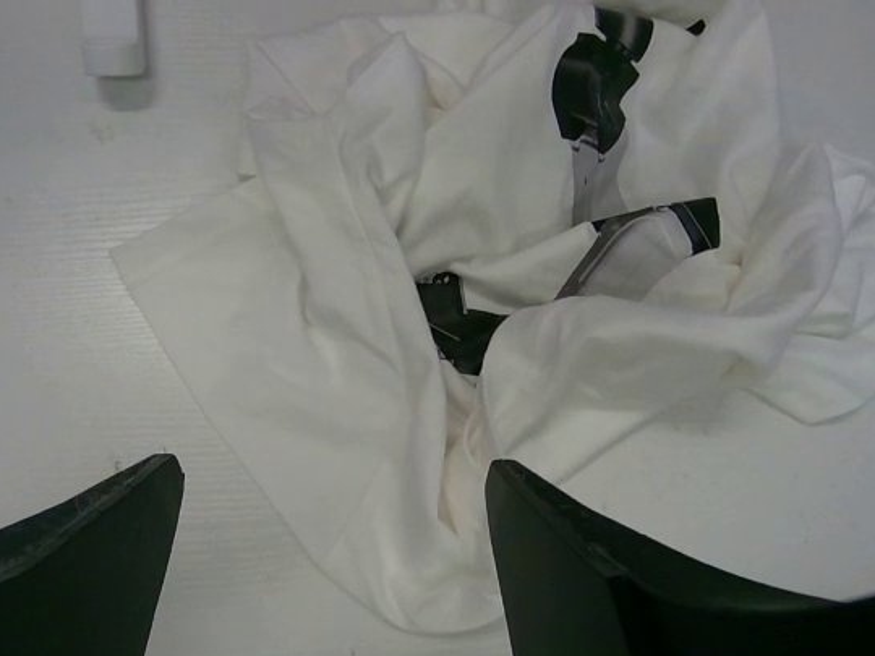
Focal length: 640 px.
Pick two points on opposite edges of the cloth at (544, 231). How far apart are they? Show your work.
Physical span ≈ 34.5 cm
Opposite edges: (214, 425), (775, 97)
Apparent span = sqrt((775 - 214)^2 + (425 - 97)^2) = 650 px
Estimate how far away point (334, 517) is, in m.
0.329
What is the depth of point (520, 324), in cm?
30.7
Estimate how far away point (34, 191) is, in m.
0.338
